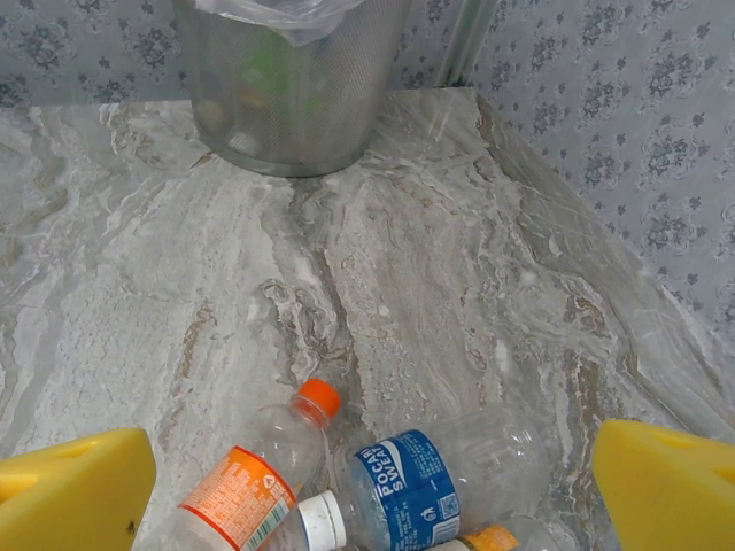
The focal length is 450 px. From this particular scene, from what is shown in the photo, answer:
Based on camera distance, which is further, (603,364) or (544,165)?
(544,165)

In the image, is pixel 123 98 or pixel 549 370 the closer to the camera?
pixel 549 370

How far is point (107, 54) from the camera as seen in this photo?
537mm

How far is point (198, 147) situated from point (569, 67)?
48.5 cm

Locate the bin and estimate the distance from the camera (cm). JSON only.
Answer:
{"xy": [293, 80], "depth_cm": 40.3}

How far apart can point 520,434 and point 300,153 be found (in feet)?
1.12

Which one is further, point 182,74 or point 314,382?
point 182,74

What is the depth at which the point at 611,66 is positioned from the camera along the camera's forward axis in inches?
21.21

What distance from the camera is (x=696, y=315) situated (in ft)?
1.64

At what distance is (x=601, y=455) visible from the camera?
0.299 feet

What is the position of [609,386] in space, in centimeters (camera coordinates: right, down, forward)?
(22.0, 10.1, 40.8)

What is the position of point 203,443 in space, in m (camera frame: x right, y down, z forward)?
(-0.114, 0.116, 0.307)

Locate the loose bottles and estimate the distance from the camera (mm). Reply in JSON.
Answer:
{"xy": [419, 475], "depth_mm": 264}

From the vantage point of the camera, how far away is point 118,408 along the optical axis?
0.31 metres

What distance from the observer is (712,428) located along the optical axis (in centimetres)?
40.1

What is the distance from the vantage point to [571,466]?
35.1 cm

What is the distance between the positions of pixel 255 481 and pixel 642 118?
0.56 metres

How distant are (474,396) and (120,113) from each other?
1.605 feet

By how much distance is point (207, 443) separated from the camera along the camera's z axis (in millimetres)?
308
